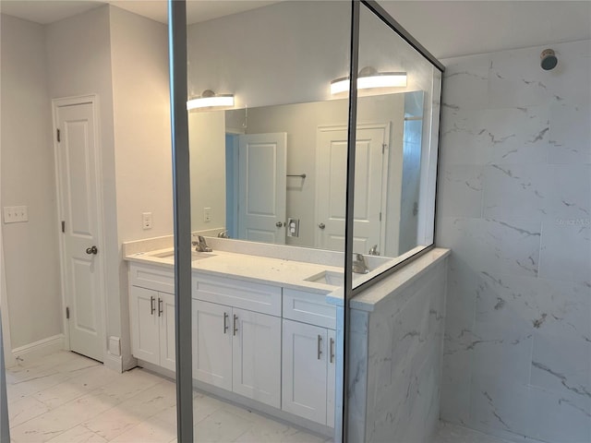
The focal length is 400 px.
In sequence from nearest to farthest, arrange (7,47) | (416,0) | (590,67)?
(590,67)
(416,0)
(7,47)

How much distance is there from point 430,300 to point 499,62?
1.34 meters

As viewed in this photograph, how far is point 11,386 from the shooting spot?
9.07 feet

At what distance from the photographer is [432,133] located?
7.77 feet

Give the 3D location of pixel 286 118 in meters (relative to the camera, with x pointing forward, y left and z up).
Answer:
(2.67, 0.06, 0.68)

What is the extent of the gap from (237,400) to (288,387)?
0.92 ft

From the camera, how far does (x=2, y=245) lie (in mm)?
2932

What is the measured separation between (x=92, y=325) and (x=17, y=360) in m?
0.58

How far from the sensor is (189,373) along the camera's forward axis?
1.14 metres

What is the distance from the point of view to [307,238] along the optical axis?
2.65 metres

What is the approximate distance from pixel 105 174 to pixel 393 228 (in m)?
2.05

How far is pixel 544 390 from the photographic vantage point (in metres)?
2.20

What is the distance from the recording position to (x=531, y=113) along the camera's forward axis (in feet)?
6.95

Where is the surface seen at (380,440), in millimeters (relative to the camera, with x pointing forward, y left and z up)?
(1607, -341, -876)

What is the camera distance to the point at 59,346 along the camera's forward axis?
3316 millimetres

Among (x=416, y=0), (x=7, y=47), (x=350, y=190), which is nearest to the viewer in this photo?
(x=350, y=190)

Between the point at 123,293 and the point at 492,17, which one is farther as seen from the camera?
the point at 123,293

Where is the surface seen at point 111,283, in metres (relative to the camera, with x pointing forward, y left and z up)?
(2.98, 1.36, -0.46)

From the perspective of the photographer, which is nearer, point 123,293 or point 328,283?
point 328,283

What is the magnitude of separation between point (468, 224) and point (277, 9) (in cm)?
184

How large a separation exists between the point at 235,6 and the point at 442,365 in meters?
2.52

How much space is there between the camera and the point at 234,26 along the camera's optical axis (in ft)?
7.89
